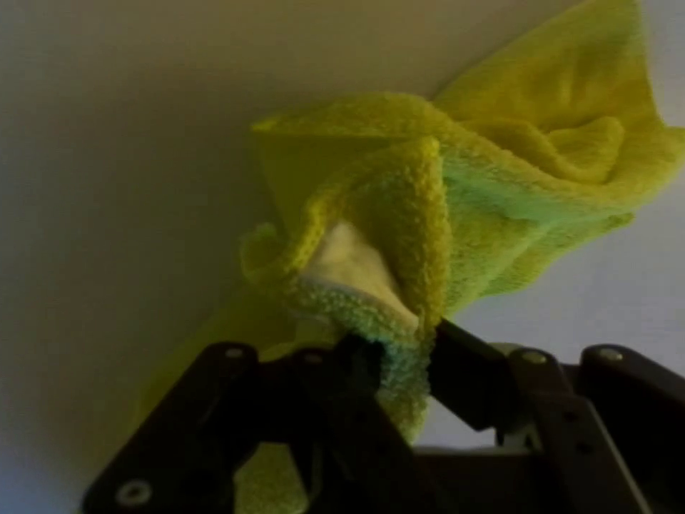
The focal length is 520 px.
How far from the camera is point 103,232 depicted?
0.200 m

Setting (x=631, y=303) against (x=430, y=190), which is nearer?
(x=430, y=190)

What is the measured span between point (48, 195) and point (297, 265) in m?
0.116

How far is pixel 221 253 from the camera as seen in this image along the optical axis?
0.718ft

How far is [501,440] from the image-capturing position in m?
0.098

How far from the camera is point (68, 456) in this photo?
22.2cm

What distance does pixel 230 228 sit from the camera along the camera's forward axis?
0.217 m

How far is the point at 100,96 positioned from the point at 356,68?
0.100 m

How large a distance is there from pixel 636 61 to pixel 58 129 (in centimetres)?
24.5

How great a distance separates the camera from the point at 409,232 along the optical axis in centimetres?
14.3

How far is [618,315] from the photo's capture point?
0.319 m

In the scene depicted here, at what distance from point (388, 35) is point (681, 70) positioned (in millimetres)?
160

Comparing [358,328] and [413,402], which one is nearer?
[413,402]

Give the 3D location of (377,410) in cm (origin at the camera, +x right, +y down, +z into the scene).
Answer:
(0.6, 2.9, 9.9)

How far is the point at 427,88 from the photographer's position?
0.228 metres

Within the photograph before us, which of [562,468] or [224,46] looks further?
[224,46]

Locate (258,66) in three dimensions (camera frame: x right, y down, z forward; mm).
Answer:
(-33, -74, 201)

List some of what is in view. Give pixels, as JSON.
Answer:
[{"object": "cloth", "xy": [491, 203]}]
